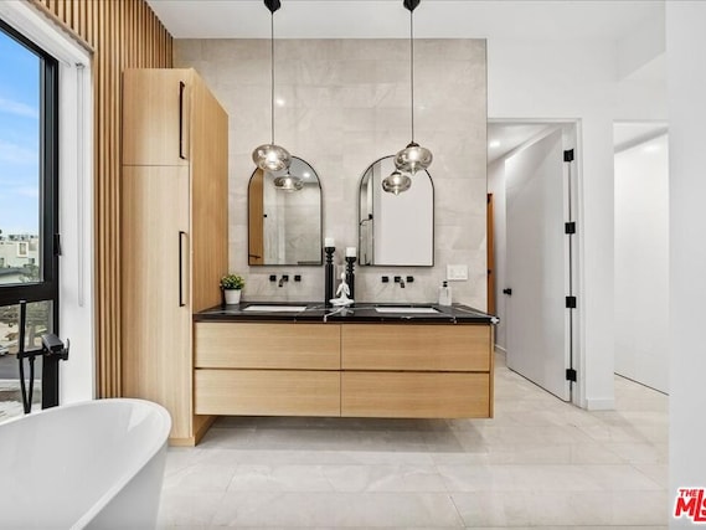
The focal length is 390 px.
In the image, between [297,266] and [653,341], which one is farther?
[653,341]

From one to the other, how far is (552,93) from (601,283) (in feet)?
5.09

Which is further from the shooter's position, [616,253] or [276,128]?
[616,253]

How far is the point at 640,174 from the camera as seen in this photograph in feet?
13.0

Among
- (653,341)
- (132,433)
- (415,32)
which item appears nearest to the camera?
(132,433)

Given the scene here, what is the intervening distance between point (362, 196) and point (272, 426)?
182 cm

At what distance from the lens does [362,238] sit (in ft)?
10.1

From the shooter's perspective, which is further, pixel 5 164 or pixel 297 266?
pixel 297 266

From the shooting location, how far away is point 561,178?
3.32 meters

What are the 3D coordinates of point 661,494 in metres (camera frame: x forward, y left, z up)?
(2.00, -1.53, -1.14)

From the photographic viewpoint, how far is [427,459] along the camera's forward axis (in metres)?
2.31

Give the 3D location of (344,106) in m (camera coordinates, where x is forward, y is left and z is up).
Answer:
(3.06, 0.07, 1.25)

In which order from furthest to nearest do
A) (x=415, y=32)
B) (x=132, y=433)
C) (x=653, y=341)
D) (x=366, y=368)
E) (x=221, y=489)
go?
(x=653, y=341) > (x=415, y=32) > (x=366, y=368) > (x=221, y=489) > (x=132, y=433)

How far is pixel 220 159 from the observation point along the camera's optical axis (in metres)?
2.82

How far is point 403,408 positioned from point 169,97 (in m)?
2.35

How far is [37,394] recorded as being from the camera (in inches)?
78.4

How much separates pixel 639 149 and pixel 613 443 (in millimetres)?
2936

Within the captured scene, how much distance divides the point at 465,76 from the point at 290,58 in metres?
1.39

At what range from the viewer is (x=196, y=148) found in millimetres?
2353

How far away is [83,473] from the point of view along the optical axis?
157cm

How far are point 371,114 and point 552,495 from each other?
8.90 ft

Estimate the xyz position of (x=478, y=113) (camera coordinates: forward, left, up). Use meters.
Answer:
(3.10, -0.98, 1.19)

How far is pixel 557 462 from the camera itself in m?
2.30
